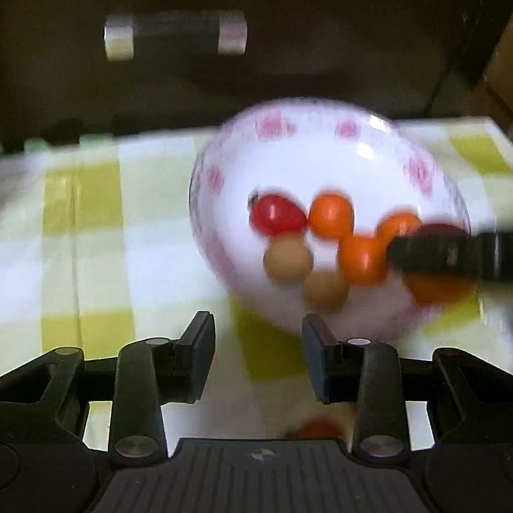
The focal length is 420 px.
(1) How far does the brown round fruit seen at 286,259 lie from the point of view of this shot, in centimetres? No need to be exact. Reply in plain English.
Solution: 23cm or so.
(2) Give me the width of the brown round fruit seen at 286,259, please. Use centimetres. No need to be exact. Reply in plain English.
Solution: Just about 3cm.
